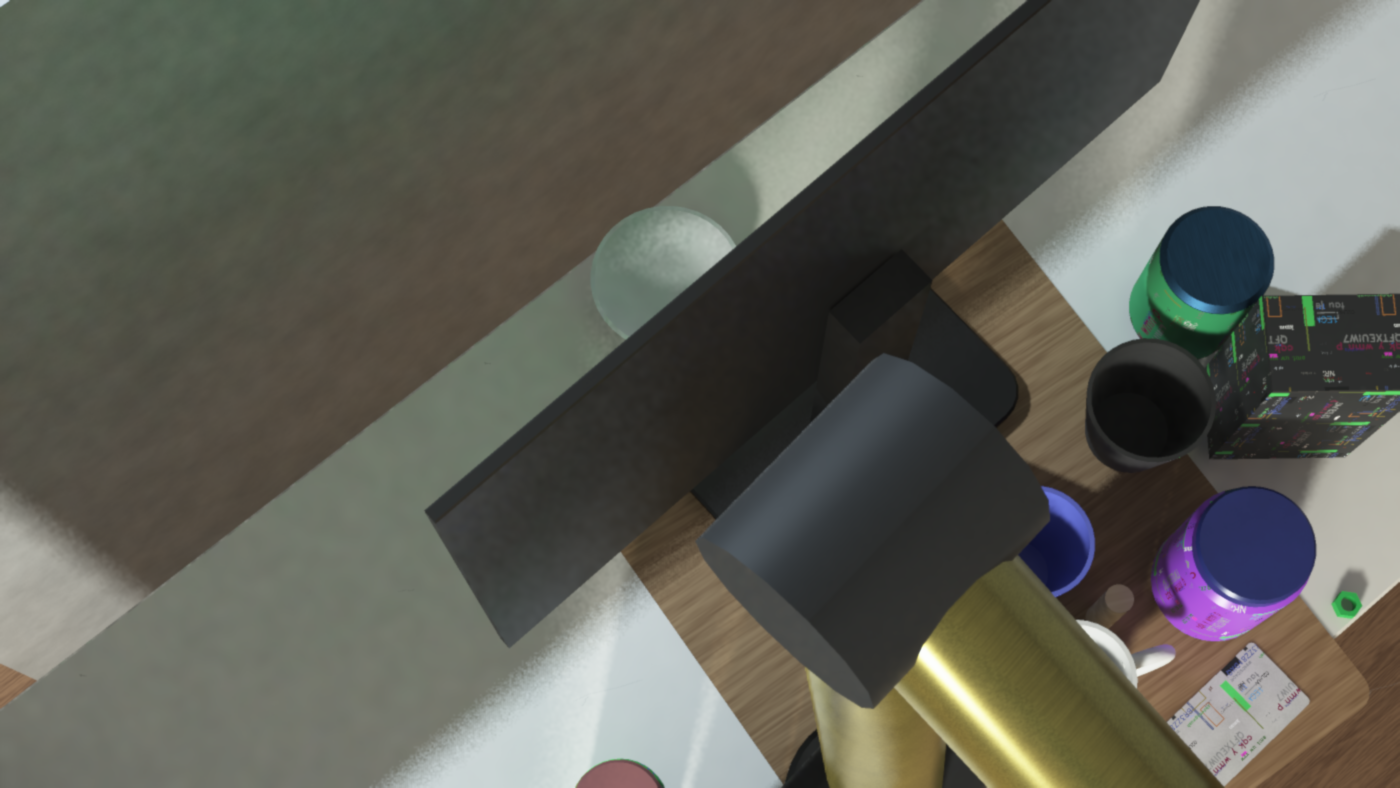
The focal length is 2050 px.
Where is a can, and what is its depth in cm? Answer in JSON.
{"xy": [1202, 279], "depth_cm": 131.4}
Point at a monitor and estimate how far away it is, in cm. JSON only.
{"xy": [803, 309], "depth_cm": 108.7}
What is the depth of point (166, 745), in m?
1.344
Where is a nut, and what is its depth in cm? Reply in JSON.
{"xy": [1352, 599], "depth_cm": 136.1}
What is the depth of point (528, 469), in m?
0.936
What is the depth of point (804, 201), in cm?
93.4
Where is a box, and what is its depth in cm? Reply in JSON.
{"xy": [1306, 377], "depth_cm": 124.0}
